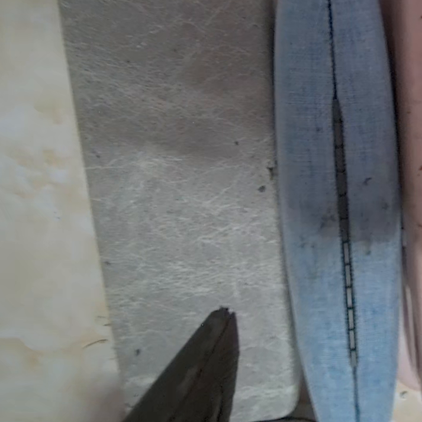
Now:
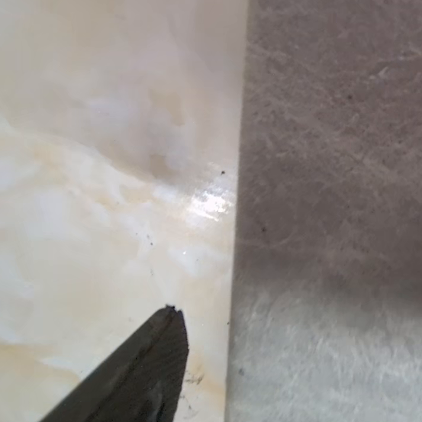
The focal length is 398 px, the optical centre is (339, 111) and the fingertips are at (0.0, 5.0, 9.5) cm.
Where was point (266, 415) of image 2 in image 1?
[131, 293]
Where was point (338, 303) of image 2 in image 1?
[157, 198]
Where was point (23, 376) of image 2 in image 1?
out of view
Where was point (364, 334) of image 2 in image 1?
[180, 217]
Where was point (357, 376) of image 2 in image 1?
[184, 249]
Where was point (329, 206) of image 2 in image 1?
[134, 132]
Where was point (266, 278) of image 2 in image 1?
[107, 190]
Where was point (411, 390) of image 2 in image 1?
[222, 252]
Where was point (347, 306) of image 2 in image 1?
[164, 199]
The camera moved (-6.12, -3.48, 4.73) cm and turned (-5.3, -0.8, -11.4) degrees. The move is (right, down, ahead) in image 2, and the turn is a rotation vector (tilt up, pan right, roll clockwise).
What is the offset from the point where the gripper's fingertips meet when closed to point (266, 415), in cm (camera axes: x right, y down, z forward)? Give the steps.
In image 1: (131, 293)
Lens distortion: small
Without the rotation = (131, 293) rotated by (5.3, 0.8, 11.4) degrees = (117, 208)
Disparity in y = 208 - 415 = -207 px
Pixels from centre = 208 - 111 = 97 px
Depth = (focal length * move down - pixels from centre * move ahead) / disparity = (398 * (-3.48) - 97 * 4.73) / (-207) = (-1385.04 - 458.81) / (-207) = -1843.85 / (-207) = 8.9 cm
Right of the camera: about -1.7 cm
Down from the camera: about 6.4 cm
From the fingertips = (right, down, depth) - fingertips = (-1.7, 6.4, 8.9) - (0.0, 5.0, 9.5) = (-1.7, 1.4, -0.6) cm
Between the fingers? yes
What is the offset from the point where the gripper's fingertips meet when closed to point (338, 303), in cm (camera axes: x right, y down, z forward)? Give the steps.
In image 1: (157, 198)
Lens distortion: small
Without the rotation = (157, 198) rotated by (5.3, 0.8, 11.4) degrees = (156, 124)
Disparity in x = 156 - 338 = -182 px
Pixels from centre = 156 - 339 = -183 px
Depth = (focal length * move right - pixels from centre * move ahead) / disparity = (398 * (-6.12) - (-183) * 4.73) / (-182) = (-2435.76 - (-865.59)) / (-182) = -1570.17 / (-182) = 8.6 cm
Right of the camera: about 0.0 cm
Down from the camera: about 3.9 cm
From the fingertips = (right, down, depth) - fingertips = (0.0, 3.9, 8.6) - (0.0, 5.0, 9.5) = (0.0, -1.1, -0.9) cm
Between the fingers? maybe
